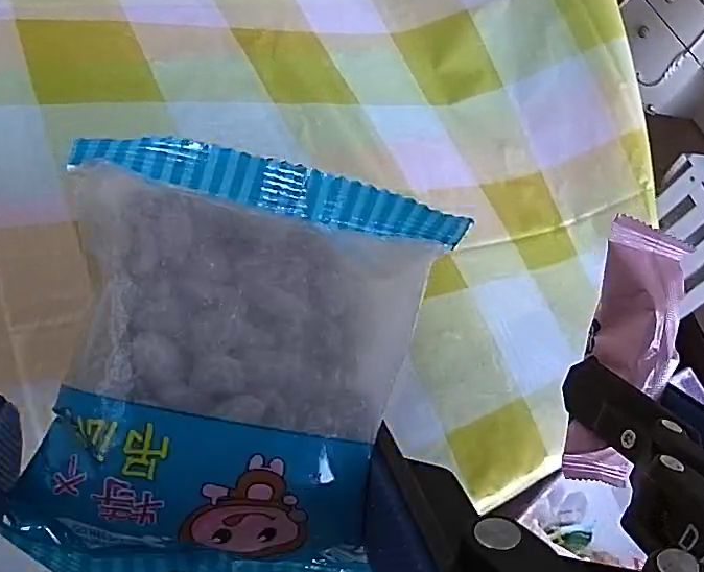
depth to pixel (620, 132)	370 mm
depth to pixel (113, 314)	98 mm
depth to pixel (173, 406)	95 mm
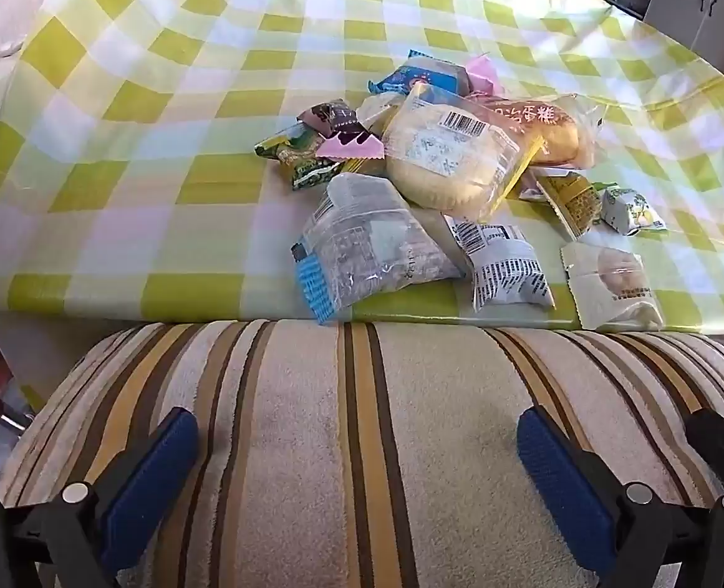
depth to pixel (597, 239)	253 mm
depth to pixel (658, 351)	158 mm
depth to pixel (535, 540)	79 mm
